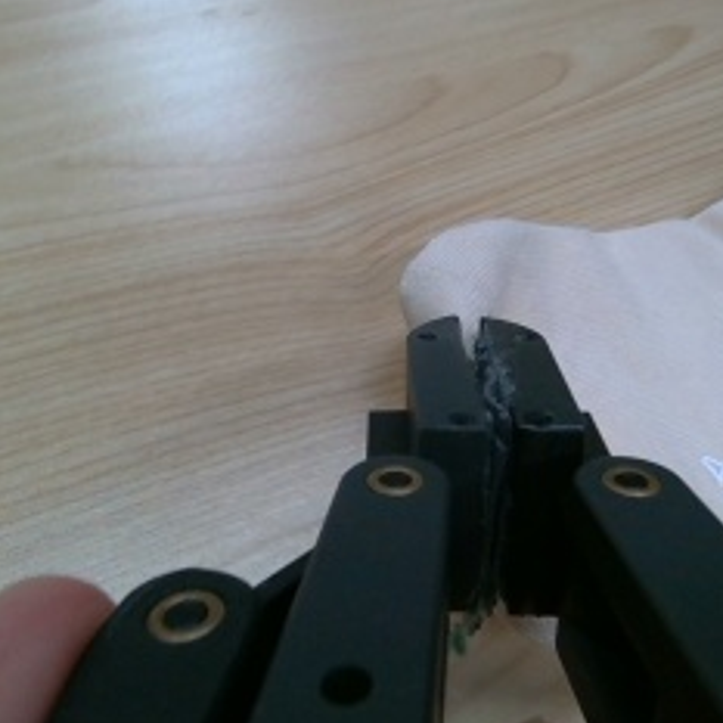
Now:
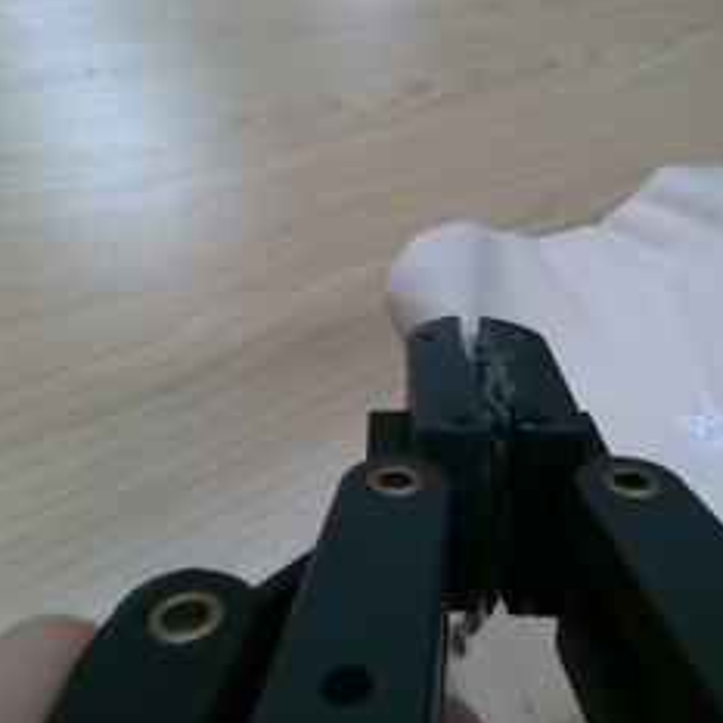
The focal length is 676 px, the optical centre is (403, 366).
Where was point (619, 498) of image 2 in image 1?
on the gripper
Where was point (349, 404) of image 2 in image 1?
hidden
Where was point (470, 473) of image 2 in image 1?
on the gripper
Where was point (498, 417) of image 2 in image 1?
on the gripper
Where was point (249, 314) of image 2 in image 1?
hidden
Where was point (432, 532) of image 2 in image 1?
on the gripper
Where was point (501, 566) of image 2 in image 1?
on the gripper
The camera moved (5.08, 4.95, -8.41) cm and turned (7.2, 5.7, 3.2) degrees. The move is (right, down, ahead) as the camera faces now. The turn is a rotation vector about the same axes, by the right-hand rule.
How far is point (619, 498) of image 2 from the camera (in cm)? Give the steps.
Same point in image 1: it moves with the camera, so can't triangulate
Estimated depth: about 7.2 cm
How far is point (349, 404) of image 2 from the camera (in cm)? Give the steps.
Same point in image 1: hidden, so can't triangulate
Estimated depth: about 19.7 cm
